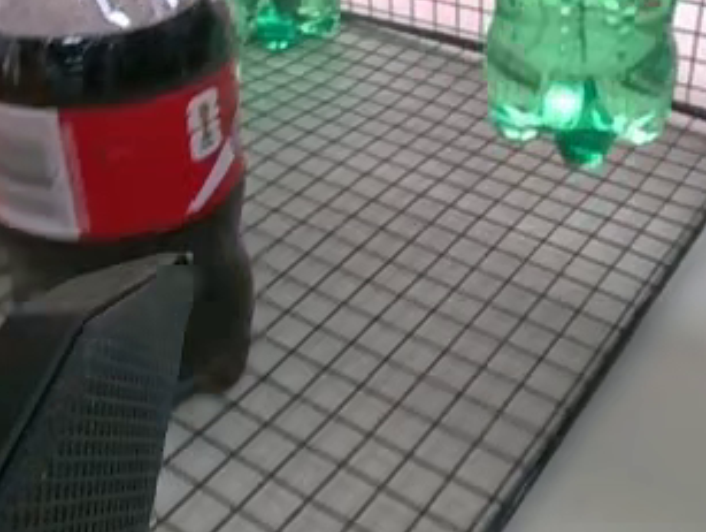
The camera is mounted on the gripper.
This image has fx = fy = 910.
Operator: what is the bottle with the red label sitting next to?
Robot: it's right next to the dark textured gripper finger.
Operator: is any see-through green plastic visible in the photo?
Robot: yes, there's see-through green plastic near the top.
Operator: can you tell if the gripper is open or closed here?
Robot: no, only one dark finger is clearly in view, so i can't tell if it's open or closed.
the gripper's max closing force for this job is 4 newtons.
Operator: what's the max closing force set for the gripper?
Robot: it's set to 4 newtons.
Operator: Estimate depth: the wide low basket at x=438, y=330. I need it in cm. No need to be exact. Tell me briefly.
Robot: In camera coordinates, the wide low basket at x=438, y=330 has a depth of 28 cm.
